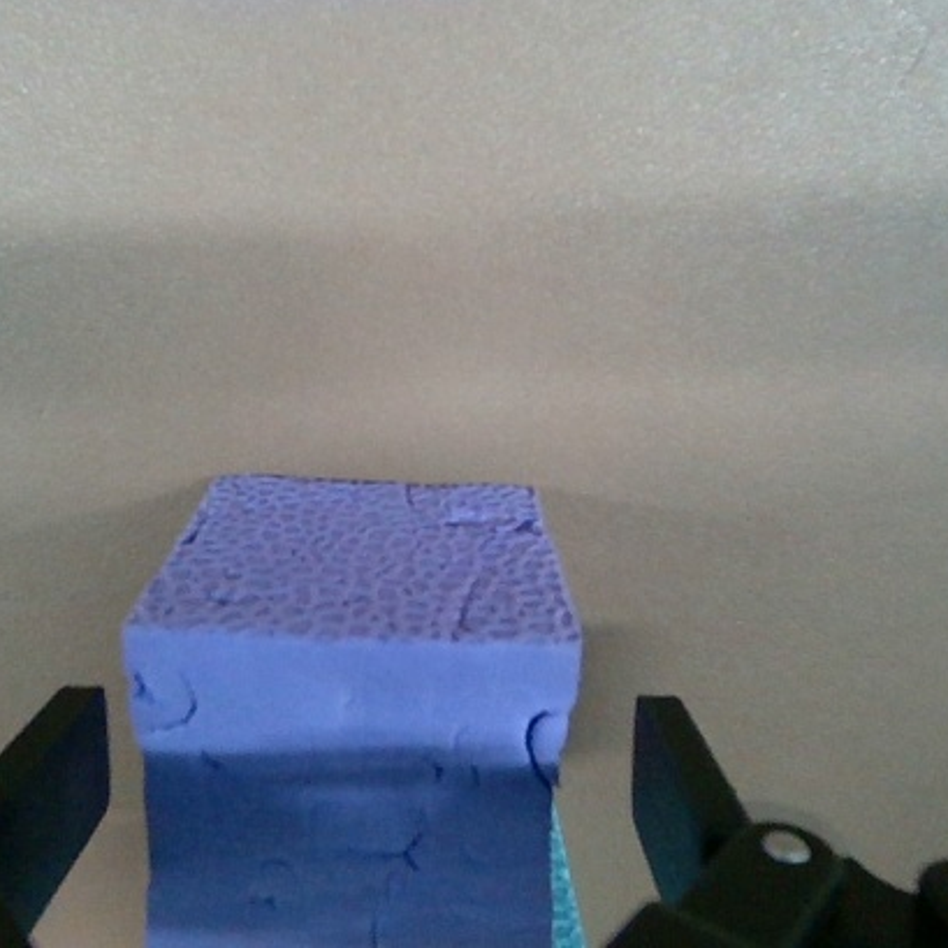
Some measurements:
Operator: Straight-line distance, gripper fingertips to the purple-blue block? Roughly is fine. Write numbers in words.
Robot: Two inches.
